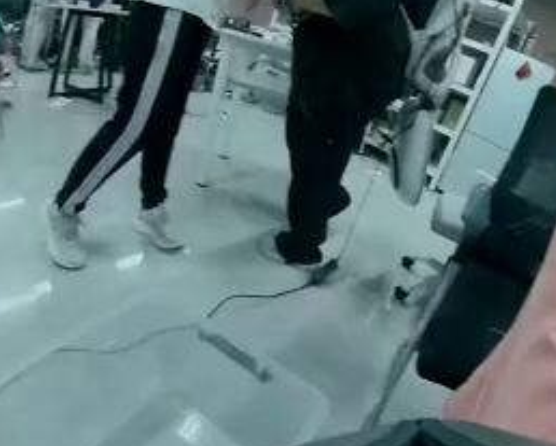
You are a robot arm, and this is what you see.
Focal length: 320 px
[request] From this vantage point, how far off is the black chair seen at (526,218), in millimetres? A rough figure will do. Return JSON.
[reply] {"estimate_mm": 630}
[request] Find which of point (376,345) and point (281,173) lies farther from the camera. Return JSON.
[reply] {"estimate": "point (281,173)"}
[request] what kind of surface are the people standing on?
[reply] a shiny, pale floor
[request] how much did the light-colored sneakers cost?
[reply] i can't tell the price of the sneakers from a photo.
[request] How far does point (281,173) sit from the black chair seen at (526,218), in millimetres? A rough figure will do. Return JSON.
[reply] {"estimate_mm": 1744}
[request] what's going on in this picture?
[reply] two people in dark pants are standing on a shiny floor in a cluttered room, with cables on the floor and a dark chair off to the right.
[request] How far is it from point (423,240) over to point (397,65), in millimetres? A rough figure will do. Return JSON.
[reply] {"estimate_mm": 1257}
